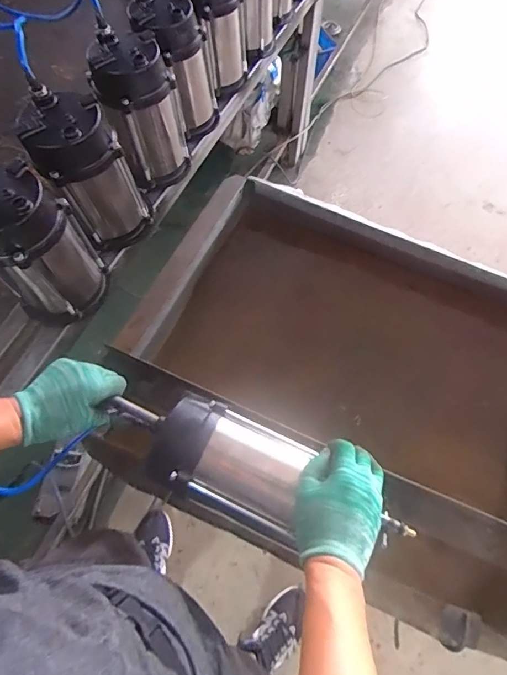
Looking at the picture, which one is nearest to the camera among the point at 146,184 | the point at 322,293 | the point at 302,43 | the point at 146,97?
the point at 146,97

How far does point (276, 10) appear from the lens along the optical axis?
948mm

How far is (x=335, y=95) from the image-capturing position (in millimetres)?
1925

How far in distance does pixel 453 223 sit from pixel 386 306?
3.205 ft

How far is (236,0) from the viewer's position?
0.750 meters

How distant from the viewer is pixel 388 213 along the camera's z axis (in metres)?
1.704

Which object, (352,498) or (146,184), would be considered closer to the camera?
(352,498)

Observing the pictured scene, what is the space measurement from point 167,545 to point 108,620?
995mm

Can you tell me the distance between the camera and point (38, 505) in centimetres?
125.2

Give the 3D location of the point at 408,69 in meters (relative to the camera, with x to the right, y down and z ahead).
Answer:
(0.795, -1.379, 1.970)

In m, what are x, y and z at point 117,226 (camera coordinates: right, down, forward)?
(-0.257, -0.220, 0.847)

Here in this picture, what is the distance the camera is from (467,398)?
0.846m

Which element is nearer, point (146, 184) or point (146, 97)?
point (146, 97)

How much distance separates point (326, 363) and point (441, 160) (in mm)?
1448

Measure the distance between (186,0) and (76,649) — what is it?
0.846 m

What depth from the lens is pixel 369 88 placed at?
76.57 inches

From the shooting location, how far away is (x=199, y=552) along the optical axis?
1.340m

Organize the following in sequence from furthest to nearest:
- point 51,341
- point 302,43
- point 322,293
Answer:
1. point 302,43
2. point 322,293
3. point 51,341

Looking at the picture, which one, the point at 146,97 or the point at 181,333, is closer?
the point at 146,97

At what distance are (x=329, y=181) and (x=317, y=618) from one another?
64.93 inches

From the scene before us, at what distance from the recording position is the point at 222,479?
0.570 m

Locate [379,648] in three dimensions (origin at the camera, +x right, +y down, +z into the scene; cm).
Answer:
(34.2, 80.1, 125.6)

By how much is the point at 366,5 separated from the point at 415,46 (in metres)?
0.331
